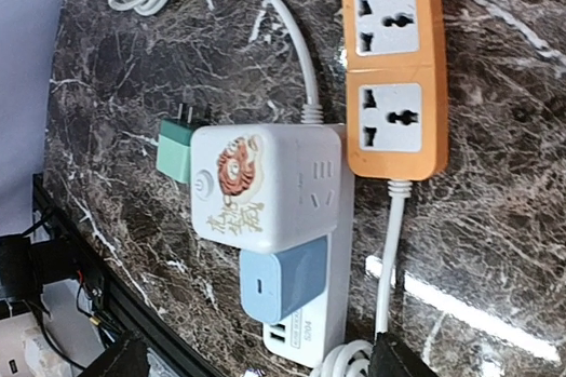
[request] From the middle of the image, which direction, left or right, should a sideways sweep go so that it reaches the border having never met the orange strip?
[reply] left
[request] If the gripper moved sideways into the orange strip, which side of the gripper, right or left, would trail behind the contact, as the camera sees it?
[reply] left
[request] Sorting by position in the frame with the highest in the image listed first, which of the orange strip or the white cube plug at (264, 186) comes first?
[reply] the orange strip
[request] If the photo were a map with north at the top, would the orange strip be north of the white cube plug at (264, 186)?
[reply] yes
